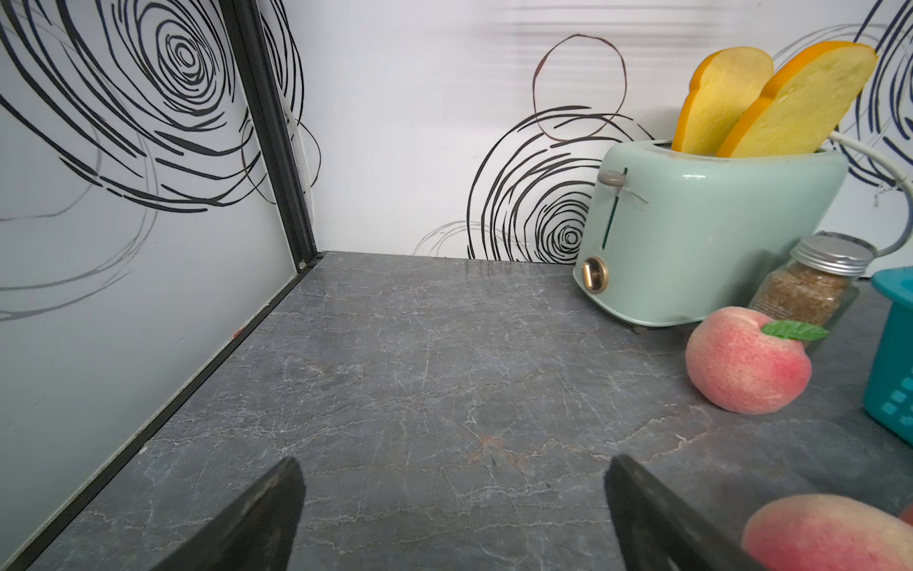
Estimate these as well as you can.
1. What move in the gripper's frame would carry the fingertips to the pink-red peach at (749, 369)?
21.5 cm right; 6.6 cm down; 11.9 cm forward
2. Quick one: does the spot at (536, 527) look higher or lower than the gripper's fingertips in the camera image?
lower
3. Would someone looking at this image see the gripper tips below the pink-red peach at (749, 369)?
yes
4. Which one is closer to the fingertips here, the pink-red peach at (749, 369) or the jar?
pink-red peach
